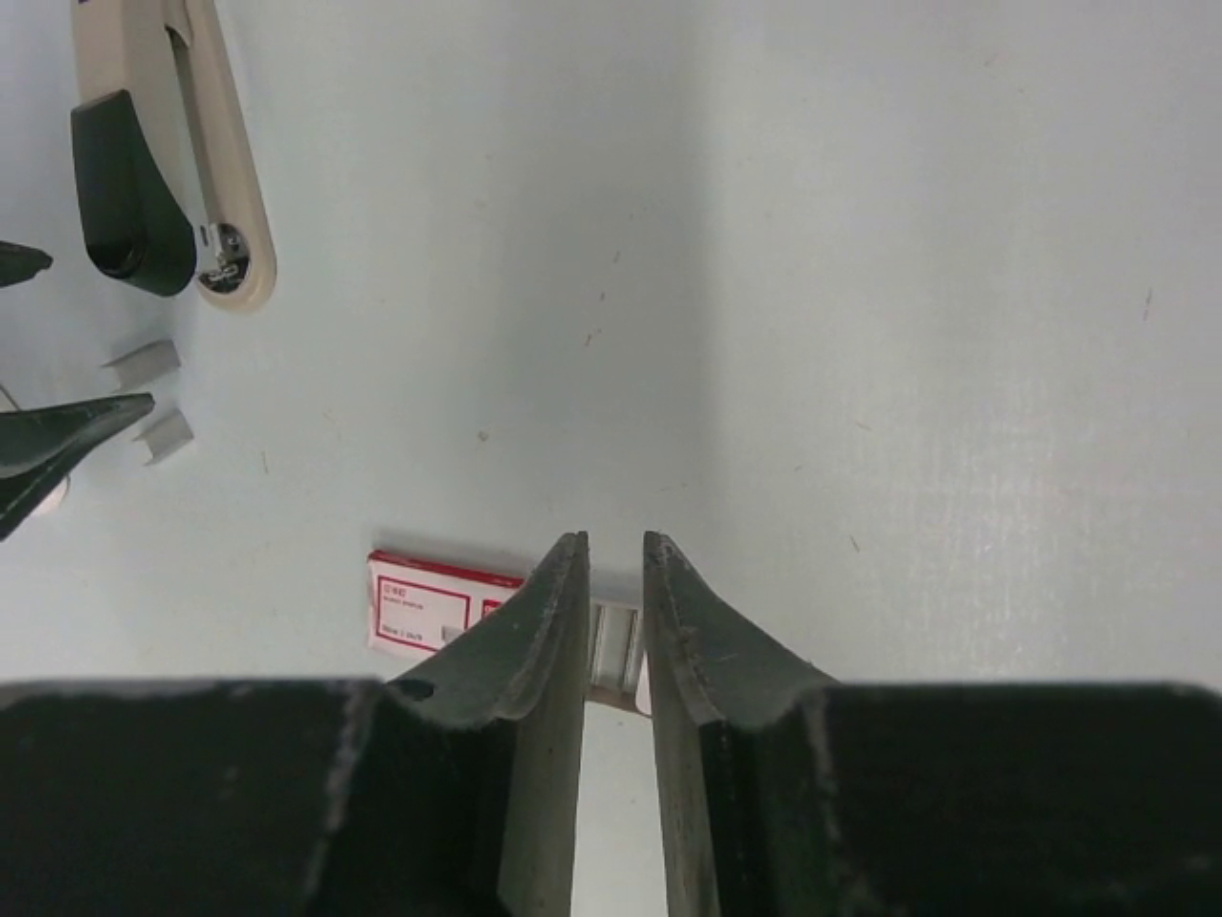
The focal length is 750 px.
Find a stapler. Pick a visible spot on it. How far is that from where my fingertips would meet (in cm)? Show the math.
Where the fingertips would meet: at (613, 548), depth ≈ 14.9 cm
Stapler: at (167, 182), depth ≈ 26.3 cm
Forward = object depth − fingertip depth = 26.3 − 14.9 = 11.4 cm
Right of the fingertips ≈ -16.0 cm
Down from the fingertips ≈ -11.7 cm
Straight-line distance = √(forward² + right² + down²) = √(11.4² + (-16.0)² + (-11.7)²) = 22.9 cm
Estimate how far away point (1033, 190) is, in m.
0.227
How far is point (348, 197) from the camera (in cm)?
29.2
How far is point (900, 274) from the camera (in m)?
0.241
